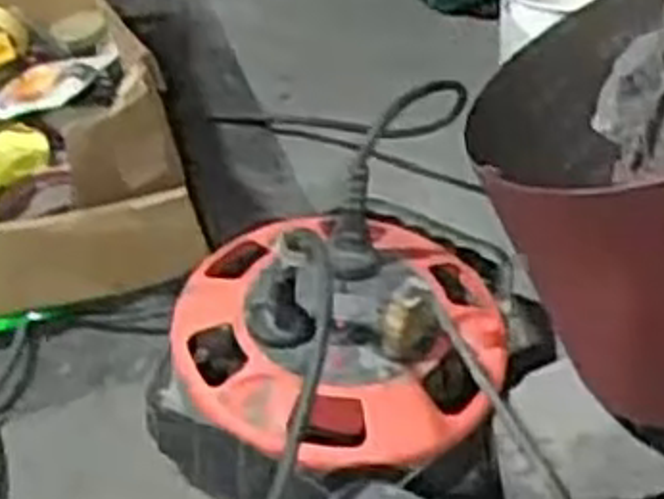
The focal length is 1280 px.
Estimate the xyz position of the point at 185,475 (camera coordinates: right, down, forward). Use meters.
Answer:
(-0.091, 0.140, 0.798)

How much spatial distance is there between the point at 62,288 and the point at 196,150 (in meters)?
0.199

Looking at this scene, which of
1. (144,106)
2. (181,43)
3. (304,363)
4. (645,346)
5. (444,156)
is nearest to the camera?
(645,346)

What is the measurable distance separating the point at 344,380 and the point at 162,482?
144mm

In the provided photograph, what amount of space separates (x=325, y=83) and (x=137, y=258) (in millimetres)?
363

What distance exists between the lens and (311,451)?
2.398 ft

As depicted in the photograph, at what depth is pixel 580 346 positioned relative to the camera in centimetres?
68.5

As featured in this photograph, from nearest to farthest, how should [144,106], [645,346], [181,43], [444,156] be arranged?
[645,346]
[144,106]
[444,156]
[181,43]

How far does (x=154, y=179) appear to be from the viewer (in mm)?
864

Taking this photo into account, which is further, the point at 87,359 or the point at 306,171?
the point at 306,171

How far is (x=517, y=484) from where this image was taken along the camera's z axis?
73.5 cm

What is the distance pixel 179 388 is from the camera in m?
0.767

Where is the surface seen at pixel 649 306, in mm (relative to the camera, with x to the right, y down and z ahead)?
(155, 27, 632)

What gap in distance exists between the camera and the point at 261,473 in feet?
2.421

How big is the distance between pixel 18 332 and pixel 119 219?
10.8 cm

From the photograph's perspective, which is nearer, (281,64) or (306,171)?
(306,171)

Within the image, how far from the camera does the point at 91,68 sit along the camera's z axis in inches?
39.17

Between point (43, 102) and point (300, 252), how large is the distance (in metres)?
0.345

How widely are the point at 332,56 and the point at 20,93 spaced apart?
0.319 m

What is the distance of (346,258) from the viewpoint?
811 millimetres

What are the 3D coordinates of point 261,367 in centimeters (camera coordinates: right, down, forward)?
(-4.1, 6.9, 75.0)

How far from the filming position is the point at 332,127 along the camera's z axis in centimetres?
103.6
